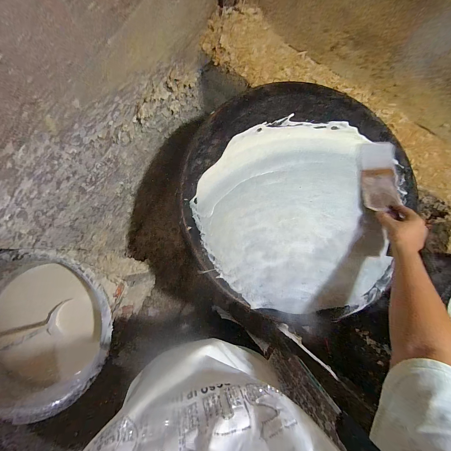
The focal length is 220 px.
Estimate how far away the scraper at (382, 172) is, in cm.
54.9
